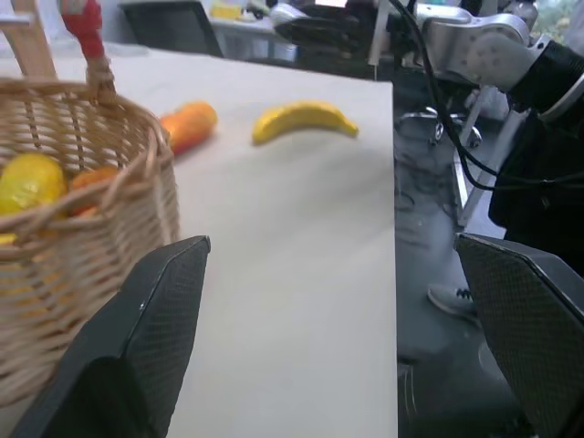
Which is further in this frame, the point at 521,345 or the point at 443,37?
the point at 443,37

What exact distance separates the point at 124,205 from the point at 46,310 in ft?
0.171

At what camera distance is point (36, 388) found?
0.162m

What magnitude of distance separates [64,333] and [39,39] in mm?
575

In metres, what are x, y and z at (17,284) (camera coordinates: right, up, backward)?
(-0.100, -0.023, -0.130)

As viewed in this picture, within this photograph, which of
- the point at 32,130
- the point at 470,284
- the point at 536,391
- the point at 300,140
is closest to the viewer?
the point at 536,391

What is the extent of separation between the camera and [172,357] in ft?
0.236

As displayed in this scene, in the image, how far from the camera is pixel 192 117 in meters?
0.412

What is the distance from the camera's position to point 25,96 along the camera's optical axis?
0.871 ft

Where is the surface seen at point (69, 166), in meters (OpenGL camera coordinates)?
(-0.175, 0.043, -0.282)

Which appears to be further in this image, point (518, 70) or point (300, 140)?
point (300, 140)

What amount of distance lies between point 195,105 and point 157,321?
0.404 m

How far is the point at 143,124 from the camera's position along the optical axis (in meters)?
0.219

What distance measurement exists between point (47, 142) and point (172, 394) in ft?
0.942

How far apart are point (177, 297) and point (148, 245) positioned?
12.3cm

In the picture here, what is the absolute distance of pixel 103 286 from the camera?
0.163 metres

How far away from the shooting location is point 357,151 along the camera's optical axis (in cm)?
48.3

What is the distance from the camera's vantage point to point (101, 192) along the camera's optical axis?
0.484ft

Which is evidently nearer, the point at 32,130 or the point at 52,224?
the point at 52,224

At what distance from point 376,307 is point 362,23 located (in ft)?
0.828

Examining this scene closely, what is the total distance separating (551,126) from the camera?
350 mm

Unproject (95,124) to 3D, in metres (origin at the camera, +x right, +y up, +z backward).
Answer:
(-0.143, 0.071, -0.261)

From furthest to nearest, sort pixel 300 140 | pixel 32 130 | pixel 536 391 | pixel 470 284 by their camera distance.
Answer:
pixel 300 140 > pixel 32 130 > pixel 470 284 > pixel 536 391
